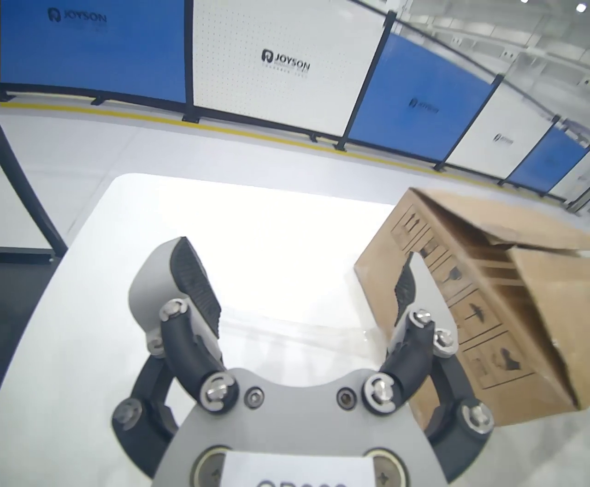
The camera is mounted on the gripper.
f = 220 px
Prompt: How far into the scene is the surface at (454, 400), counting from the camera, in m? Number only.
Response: 0.067

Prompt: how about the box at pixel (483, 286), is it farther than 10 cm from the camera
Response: Yes

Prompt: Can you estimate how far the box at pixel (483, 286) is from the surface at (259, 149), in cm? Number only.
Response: 197.9

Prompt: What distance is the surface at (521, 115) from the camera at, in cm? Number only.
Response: 239.7

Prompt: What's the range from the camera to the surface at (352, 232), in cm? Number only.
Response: 44.5

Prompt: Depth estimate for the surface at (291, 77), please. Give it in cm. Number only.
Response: 179.5

